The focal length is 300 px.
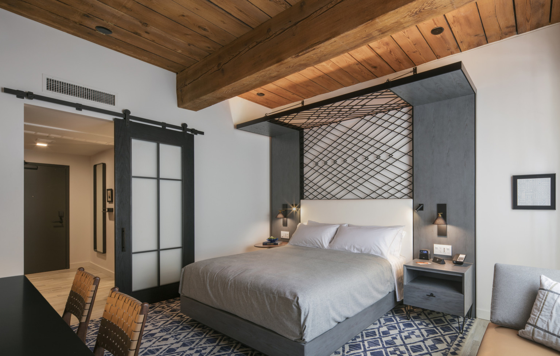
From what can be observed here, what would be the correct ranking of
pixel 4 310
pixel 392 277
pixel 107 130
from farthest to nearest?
pixel 107 130
pixel 392 277
pixel 4 310

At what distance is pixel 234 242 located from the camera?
466 centimetres

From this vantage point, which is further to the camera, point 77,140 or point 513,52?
point 77,140

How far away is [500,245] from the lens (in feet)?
10.0

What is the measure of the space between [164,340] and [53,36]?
311 cm

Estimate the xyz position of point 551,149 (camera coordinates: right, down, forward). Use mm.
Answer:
(2533, -262, 2809)

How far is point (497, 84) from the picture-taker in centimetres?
311

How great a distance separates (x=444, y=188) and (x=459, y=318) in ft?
4.45

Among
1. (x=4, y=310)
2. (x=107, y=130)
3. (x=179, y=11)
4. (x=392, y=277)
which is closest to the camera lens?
(x=4, y=310)

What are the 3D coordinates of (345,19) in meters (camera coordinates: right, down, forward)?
(0.47, -1.14, 2.17)

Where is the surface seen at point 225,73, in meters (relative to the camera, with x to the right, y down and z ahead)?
(-0.58, -1.11, 3.20)

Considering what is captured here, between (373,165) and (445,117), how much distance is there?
1058 millimetres

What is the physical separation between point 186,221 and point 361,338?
250 cm

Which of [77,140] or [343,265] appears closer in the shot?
[343,265]

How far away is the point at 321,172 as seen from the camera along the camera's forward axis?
465 centimetres

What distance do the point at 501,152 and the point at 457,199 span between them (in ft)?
2.09

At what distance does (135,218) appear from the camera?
354 cm

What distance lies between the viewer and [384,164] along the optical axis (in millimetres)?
3984

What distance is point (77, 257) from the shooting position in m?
5.98

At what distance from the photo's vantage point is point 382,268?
3066mm

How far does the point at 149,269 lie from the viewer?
3656 millimetres

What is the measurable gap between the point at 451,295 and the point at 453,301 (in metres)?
0.05
